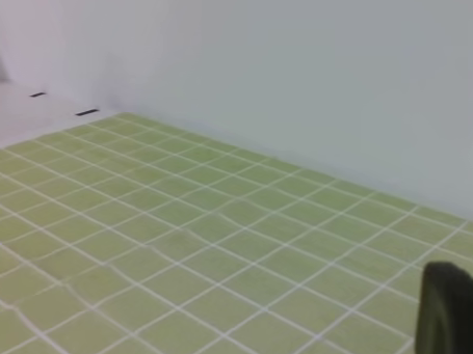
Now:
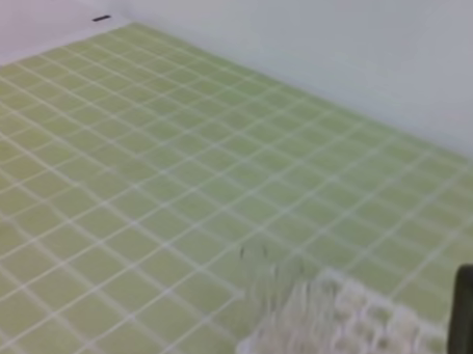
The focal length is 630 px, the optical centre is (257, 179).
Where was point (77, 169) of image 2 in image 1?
[23, 280]
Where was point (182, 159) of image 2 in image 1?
[170, 260]
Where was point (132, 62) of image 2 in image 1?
[116, 152]
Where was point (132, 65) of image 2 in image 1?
[116, 155]
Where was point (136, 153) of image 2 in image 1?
[108, 255]
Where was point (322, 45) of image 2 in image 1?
[350, 113]
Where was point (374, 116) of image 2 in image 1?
[425, 198]
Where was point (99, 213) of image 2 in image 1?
[42, 341]
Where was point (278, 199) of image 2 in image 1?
[306, 311]
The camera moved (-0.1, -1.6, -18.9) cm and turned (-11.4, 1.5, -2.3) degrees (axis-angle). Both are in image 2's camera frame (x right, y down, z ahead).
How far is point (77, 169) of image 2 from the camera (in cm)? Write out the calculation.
Match in image 1: (23, 280)
Lens distortion: small
Without the rotation = (23, 280) rotated by (11.4, -1.5, 2.3) degrees = (5, 144)
Parallax in x = 5 - 77 = -72 px
Pixels from centre = 5 - 257 = -252 px
Depth = (focal length * move right - pixels from centre * move ahead) / parallax = (630 * (-0.1) - (-252) * (-18.9)) / (-72) = (-63 - 4762.8) / (-72) = -4825.8 / (-72) = 67.0 cm
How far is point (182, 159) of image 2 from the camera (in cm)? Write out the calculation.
Match in image 1: (170, 260)
Lens distortion: small
Without the rotation = (170, 260) rotated by (11.4, -1.5, 2.3) degrees = (153, 130)
Parallax in x = 153 - 182 = -29 px
Pixels from centre = 153 - 257 = -104 px
Depth = (focal length * move right - pixels from centre * move ahead) / parallax = (630 * (-0.1) - (-104) * (-18.9)) / (-29) = (-63 - 1965.6) / (-29) = -2028.6 / (-29) = 70.0 cm
